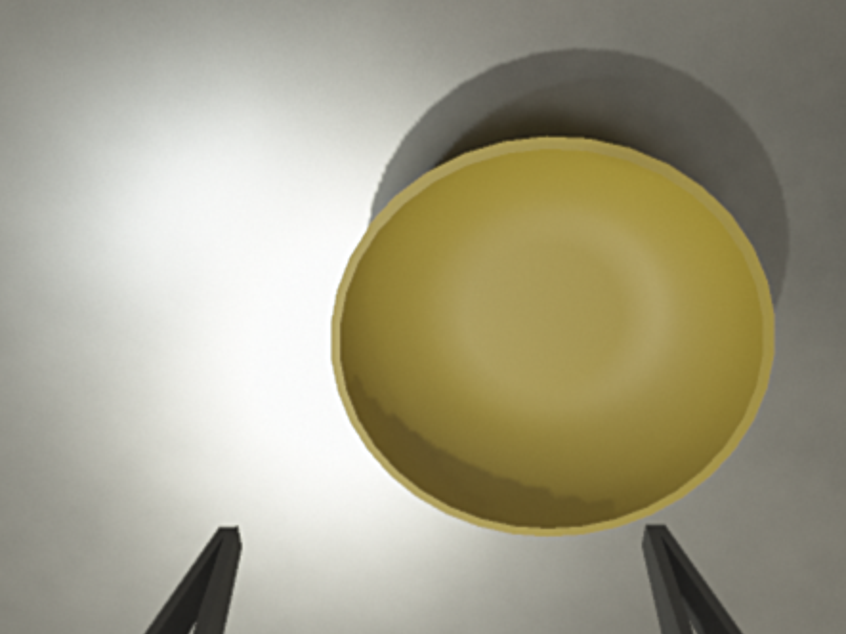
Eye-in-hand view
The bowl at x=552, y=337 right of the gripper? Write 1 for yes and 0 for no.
1
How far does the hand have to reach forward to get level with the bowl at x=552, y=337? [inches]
5
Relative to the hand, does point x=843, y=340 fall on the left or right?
right
